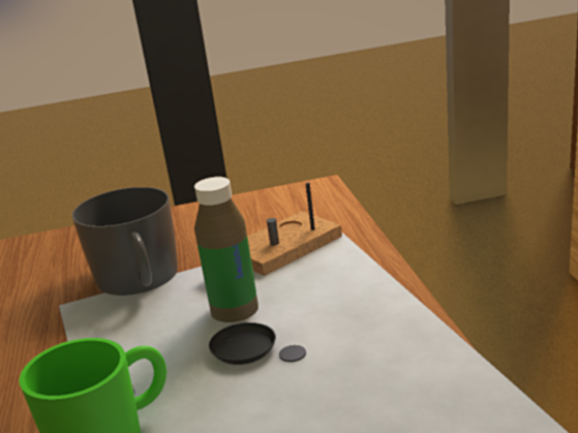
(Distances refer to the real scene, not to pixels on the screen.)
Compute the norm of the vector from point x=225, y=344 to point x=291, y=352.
6 cm
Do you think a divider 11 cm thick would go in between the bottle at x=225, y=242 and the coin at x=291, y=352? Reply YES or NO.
NO
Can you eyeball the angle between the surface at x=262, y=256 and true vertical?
89°
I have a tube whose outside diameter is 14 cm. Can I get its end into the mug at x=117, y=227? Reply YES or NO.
NO
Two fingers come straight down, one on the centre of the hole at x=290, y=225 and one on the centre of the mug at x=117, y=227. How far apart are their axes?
17 cm
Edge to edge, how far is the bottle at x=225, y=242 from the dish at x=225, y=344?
2 cm
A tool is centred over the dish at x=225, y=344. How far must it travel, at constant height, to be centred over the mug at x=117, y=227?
20 cm
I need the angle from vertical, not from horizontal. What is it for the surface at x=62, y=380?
3°
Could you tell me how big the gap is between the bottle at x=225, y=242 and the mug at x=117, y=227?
6 cm
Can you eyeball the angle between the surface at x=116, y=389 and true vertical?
2°
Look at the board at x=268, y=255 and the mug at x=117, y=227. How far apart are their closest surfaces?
5 cm
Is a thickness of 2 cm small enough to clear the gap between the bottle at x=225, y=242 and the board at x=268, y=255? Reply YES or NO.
YES
